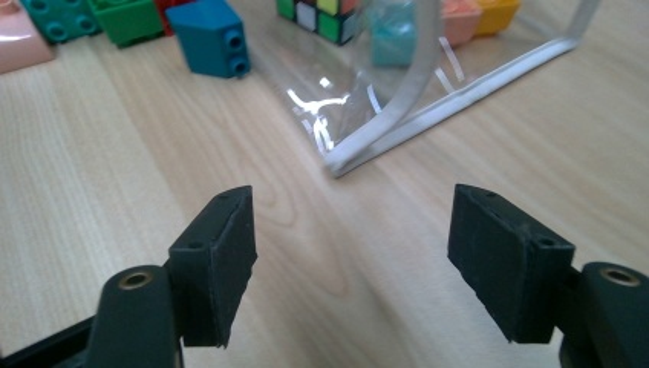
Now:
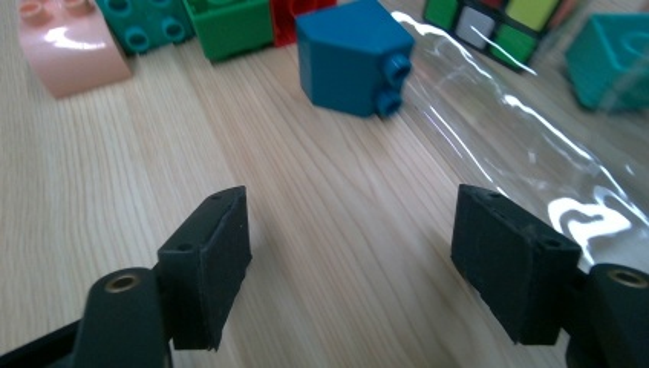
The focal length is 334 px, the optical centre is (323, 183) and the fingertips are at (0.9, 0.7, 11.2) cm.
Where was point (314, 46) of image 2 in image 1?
[177, 28]
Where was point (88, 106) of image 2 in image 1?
[18, 79]
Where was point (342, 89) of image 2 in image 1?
[205, 58]
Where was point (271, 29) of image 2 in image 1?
[161, 23]
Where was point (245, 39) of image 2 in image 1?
[141, 29]
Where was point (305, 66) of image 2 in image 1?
[178, 43]
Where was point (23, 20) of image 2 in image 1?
out of view
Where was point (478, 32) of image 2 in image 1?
[309, 20]
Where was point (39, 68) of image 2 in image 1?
out of view
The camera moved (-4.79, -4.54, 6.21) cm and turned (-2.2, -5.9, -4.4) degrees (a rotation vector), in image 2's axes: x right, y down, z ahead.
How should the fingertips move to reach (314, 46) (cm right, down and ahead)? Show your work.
Match in image 1: (177, 28)
Lens distortion: small
Without the rotation = (177, 28) rotated by (2.2, 5.9, 4.4) degrees = (226, 9)
Disparity in x = 226 - 314 = -88 px
Pixels from centre = 226 - 323 = -97 px
Depth = (focal length × move right - pixels from centre × move ahead) / disparity = (334 × (-4.79) - (-97) × 6.21) / (-88) = (-1599.86 - (-602.37)) / (-88) = -997.49 / (-88) = 11.3 cm
Right of the camera = (x - centre x) × depth / focal length = (314 - 323) × 11.3 / 334 = -0.3 cm
Down from the camera = (y - centre y) × depth / focal length = (46 - 183) × 11.3 / 334 = -4.6 cm
From the fingertips = (right, down, depth) - fingertips = (-0.3, -4.6, 11.3) - (0.9, 0.7, 11.2) = (-1.2, -5.3, 0.1) cm
Between the fingers? no
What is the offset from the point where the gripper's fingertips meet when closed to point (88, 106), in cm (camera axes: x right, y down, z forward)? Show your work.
Match in image 1: (18, 79)
Lens distortion: small
Without the rotation = (18, 79) rotated by (2.2, 5.9, 4.4) degrees = (81, 53)
Disparity in y = 53 - 106 = -53 px
Pixels from centre = 53 - 183 = -130 px
Depth = (focal length × move down - pixels from centre × move ahead) / disparity = (334 × (-4.54) - (-130) × 6.21) / (-53) = (-1516.36 - (-807.3)) / (-53) = -709.06 / (-53) = 13.4 cm
Right of the camera = (x - centre x) × depth / focal length = (88 - 323) × 13.4 / 334 = -9.4 cm
Down from the camera = (y - centre y) × depth / focal length = (106 - 183) × 13.4 / 334 = -3.1 cm
From the fingertips = (right, down, depth) - fingertips = (-9.4, -3.1, 13.4) - (0.9, 0.7, 11.2) = (-10.3, -3.8, 2.2) cm
Between the fingers? no
